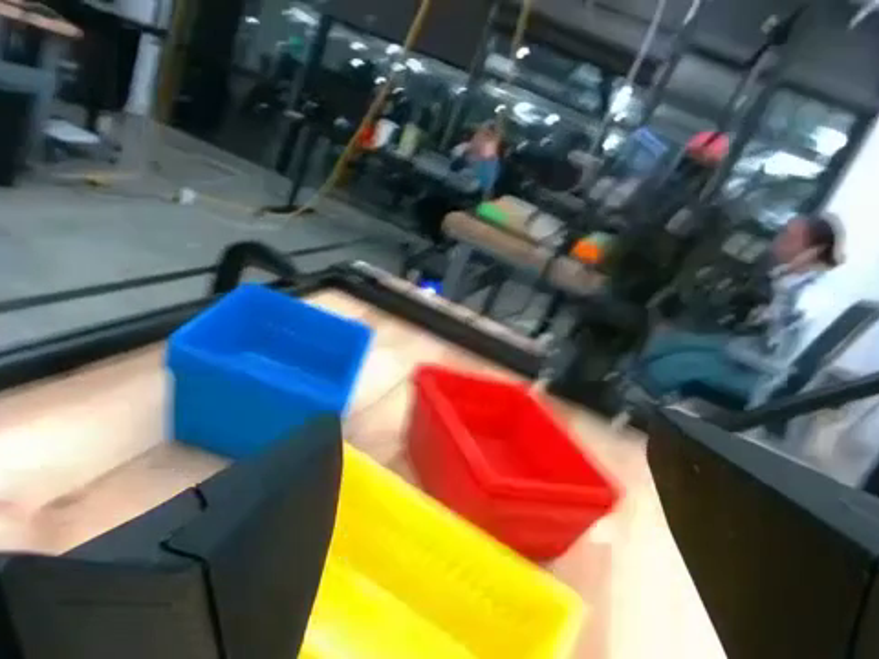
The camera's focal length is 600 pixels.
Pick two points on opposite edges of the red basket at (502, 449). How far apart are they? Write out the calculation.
Real size ≈ 16.3 cm
Edge pixels: (412, 396), (598, 520)
Size in pixels = √((598 - 412)² + (520 - 396)²) = 224 px
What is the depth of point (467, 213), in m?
2.349
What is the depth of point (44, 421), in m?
0.354
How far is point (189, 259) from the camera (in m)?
3.294
